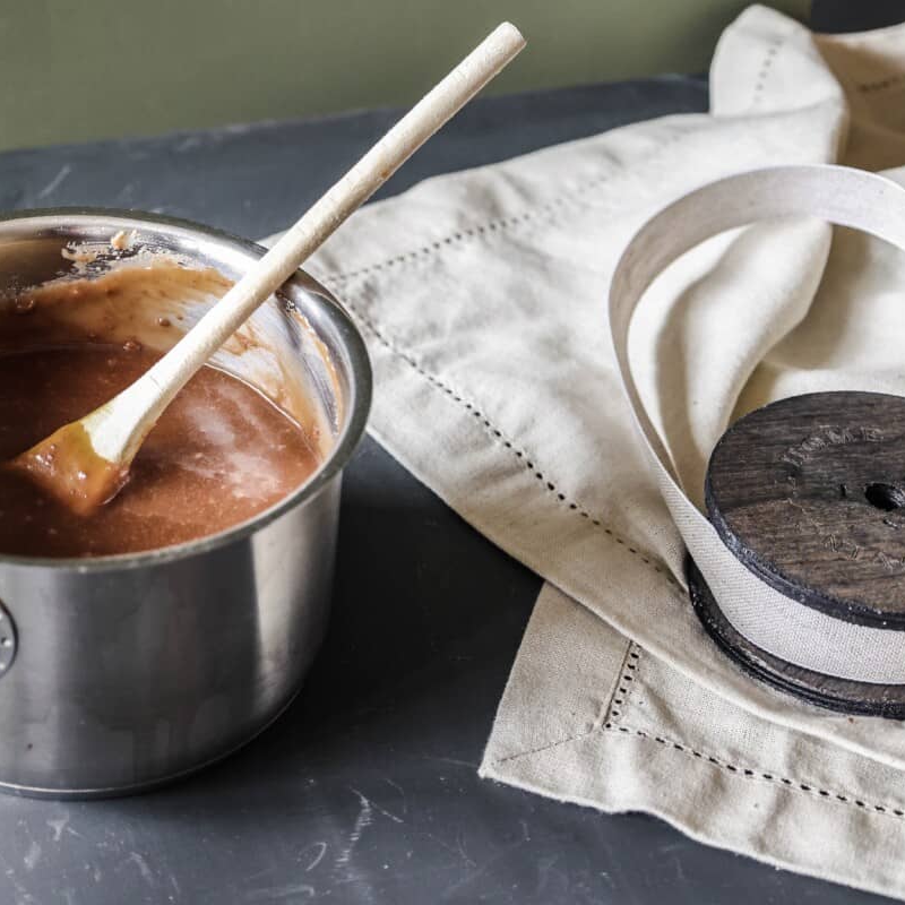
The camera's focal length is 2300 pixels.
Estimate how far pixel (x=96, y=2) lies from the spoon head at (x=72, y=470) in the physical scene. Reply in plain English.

The Euclidean distance from the spoon head at (x=72, y=470) to pixel (x=96, y=2) measures 264 mm.

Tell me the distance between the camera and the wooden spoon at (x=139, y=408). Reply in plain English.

The z-distance from the camera to the wooden spoon at (x=139, y=408) is 670 mm.

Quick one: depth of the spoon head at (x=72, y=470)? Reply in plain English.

Looking through the camera, the spoon head at (x=72, y=470) is about 670 mm away.

